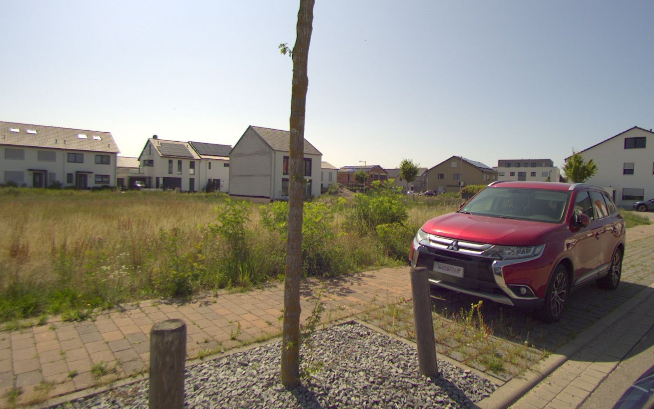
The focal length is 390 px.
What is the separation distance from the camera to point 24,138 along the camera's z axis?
53156 mm

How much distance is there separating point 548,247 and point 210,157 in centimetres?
6894

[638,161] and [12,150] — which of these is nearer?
[638,161]

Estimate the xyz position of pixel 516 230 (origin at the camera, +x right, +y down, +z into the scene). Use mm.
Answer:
(2168, 286, 4386)

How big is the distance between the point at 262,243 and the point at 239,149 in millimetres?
50679

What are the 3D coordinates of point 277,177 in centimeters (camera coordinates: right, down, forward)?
(-632, -332, 4924)

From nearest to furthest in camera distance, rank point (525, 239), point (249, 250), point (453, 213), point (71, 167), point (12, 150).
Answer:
point (525, 239) → point (453, 213) → point (249, 250) → point (12, 150) → point (71, 167)

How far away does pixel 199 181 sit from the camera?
68.1m

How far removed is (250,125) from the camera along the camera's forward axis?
2084 inches

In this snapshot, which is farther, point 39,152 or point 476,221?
point 39,152

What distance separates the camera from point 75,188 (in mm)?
53964

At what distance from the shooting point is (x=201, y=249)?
5.91 metres

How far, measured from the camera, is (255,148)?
51.9m

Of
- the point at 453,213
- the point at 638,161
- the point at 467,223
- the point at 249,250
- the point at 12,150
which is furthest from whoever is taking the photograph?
the point at 12,150

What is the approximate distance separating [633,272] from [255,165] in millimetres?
47484

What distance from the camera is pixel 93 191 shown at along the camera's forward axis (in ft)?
154

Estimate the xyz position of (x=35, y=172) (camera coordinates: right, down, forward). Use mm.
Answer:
(-39797, -4247, 53291)

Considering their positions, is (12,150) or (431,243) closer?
(431,243)

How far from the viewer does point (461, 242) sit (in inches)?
177

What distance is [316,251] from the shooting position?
6626mm

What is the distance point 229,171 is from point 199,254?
176 feet

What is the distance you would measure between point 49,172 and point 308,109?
64522mm

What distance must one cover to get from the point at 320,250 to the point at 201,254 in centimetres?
202
